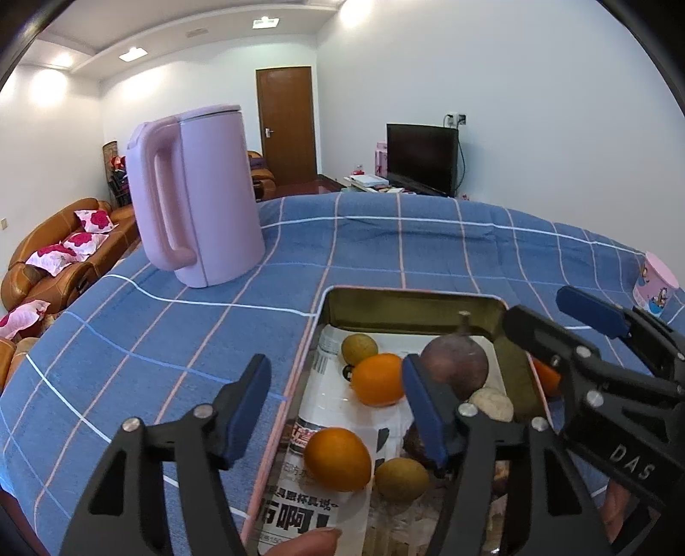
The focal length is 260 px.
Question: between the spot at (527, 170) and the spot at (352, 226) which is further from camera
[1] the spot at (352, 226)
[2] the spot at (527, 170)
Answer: 2

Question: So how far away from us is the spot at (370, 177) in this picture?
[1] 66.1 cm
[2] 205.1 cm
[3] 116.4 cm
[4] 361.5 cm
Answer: 2

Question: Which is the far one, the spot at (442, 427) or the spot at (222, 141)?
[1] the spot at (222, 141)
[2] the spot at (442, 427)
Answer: 1

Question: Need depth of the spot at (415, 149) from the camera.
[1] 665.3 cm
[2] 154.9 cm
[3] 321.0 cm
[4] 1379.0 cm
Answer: 2

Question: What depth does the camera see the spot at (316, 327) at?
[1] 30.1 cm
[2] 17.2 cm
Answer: 2

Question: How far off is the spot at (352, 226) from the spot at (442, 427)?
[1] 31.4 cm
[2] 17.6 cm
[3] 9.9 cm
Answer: 1

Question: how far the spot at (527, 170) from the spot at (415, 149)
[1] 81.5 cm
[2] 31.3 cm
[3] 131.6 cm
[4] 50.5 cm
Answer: 1

